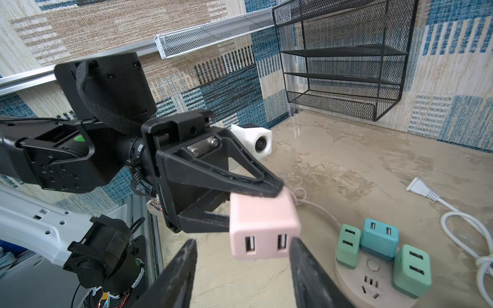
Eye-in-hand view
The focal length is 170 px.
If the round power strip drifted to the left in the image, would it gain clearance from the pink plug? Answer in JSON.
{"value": "no"}

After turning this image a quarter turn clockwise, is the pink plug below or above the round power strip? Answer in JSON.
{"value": "above"}

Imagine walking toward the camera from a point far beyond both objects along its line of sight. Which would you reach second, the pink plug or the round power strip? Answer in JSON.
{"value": "the pink plug"}

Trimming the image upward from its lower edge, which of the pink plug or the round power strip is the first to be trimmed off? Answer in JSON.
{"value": "the round power strip"}

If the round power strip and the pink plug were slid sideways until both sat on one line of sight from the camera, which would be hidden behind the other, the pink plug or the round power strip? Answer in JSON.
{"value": "the round power strip"}

